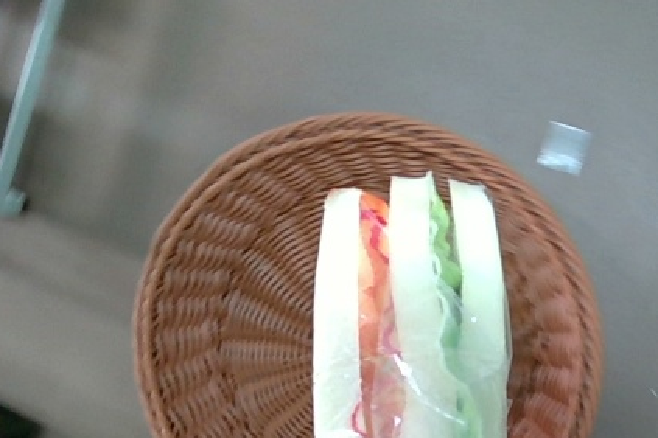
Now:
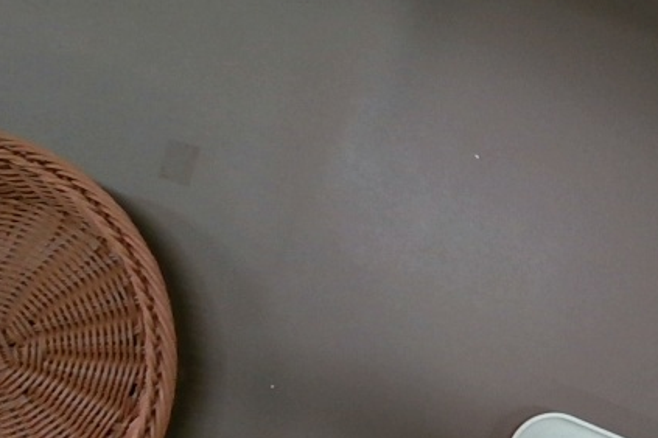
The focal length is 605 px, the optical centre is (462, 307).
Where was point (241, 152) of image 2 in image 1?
[632, 140]
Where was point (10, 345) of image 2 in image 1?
hidden
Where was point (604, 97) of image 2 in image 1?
out of view
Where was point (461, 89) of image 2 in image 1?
out of view
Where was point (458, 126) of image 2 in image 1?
out of view
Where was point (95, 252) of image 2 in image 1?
hidden
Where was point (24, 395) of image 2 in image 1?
hidden
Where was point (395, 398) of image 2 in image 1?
out of view
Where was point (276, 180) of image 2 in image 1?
out of view
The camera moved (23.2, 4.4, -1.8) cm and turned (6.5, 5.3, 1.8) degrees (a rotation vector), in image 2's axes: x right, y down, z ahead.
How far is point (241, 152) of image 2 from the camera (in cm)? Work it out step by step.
Match in image 1: (632, 140)
Lens distortion: small
With the camera's turn undone = (632, 140) rotated by (-6.5, -5.3, -1.8) degrees = (566, 210)
Shift in x = 566 - 241 = 325 px
Pixels from centre = 566 - 462 = 104 px
Depth = (focal length * move right - pixels from centre * move ahead) / shift = (605 * 23.2 - 104 * (-1.8)) / 325 = (14036 - (-187.2)) / 325 = 14223.2 / 325 = 43.8 cm
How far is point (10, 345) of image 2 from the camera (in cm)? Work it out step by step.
Match in image 1: hidden, so can't triangulate
Depth by eye: about 41.8 cm
